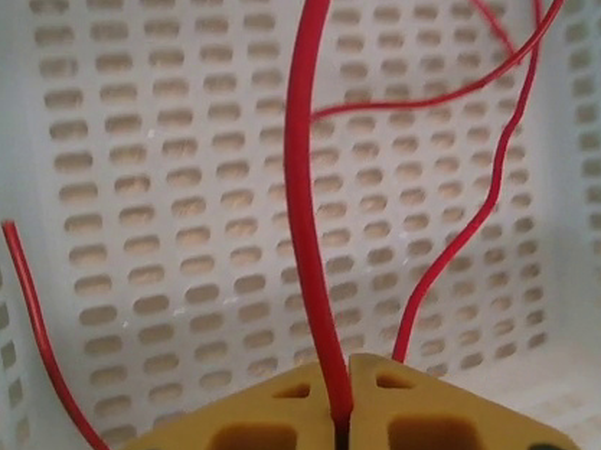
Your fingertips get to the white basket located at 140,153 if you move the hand 62mm to the left, 1mm up and 91mm forward.
